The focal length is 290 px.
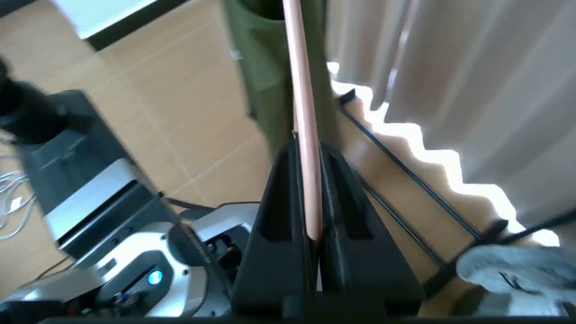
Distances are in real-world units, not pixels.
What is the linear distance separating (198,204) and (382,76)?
2.732ft

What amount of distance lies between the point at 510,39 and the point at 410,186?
532 mm

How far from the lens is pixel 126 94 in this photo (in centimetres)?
144.2

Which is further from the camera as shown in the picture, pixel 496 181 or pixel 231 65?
pixel 231 65

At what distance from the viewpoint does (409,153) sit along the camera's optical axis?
3.507ft

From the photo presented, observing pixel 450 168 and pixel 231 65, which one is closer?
pixel 450 168

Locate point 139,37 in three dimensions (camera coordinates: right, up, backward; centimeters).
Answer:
(-80.4, 68.8, -158.8)

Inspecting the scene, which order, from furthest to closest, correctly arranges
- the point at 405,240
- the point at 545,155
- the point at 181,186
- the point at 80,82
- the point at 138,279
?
the point at 80,82, the point at 181,186, the point at 405,240, the point at 545,155, the point at 138,279

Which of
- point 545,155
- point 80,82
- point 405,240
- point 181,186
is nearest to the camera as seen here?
point 545,155

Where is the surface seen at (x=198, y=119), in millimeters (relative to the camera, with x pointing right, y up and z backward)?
(-389, 194, -1301)

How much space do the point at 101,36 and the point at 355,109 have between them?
1.442m

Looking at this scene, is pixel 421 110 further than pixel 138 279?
Yes

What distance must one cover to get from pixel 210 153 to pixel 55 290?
36.13 inches

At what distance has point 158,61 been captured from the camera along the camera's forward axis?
148.8 centimetres

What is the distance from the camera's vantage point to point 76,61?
5.256 ft

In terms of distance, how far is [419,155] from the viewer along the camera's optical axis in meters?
1.060

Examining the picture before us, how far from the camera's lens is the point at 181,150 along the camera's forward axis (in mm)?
1252

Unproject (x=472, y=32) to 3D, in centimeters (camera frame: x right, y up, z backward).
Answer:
(44.4, 31.0, -68.9)

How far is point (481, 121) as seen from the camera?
83.1cm

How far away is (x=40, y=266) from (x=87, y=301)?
107.7 cm

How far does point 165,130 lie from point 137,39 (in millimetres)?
654

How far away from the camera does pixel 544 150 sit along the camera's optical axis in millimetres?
756

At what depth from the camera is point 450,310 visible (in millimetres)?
852
